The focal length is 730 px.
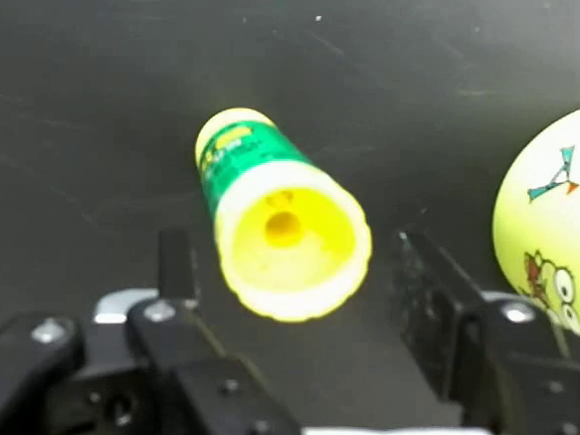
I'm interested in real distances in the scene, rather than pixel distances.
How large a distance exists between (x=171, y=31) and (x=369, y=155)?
83 mm

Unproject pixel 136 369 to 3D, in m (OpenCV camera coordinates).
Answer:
(-0.024, 0.024, 0.113)

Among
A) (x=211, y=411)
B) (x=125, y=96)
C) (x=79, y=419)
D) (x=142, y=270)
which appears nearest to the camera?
(x=211, y=411)

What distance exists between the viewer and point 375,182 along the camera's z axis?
10.69 inches

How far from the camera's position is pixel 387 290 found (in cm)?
28.6

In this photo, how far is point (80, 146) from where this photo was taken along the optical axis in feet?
0.816

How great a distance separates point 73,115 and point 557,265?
16.3 centimetres

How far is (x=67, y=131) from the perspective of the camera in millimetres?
246

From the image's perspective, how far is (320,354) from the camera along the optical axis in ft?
0.953

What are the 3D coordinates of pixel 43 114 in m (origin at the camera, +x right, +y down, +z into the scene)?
(-0.085, -0.036, 0.243)

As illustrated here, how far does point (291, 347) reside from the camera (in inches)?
11.31

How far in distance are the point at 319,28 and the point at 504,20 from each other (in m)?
0.062

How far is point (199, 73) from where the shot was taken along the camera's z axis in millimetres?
248

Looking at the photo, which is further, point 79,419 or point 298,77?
point 298,77

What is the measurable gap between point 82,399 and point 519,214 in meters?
0.190

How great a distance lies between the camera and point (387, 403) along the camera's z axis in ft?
0.991

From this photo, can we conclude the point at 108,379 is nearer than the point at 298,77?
Yes

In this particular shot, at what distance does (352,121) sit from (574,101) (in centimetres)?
7.7

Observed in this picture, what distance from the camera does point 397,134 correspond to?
10.52 inches

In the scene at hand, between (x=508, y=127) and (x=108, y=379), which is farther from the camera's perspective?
(x=508, y=127)

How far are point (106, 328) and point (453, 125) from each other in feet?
0.582

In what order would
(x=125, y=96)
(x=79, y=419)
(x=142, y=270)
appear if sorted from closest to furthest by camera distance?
(x=79, y=419) < (x=125, y=96) < (x=142, y=270)

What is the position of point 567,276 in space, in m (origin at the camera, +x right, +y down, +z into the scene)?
(0.080, 0.017, 0.234)
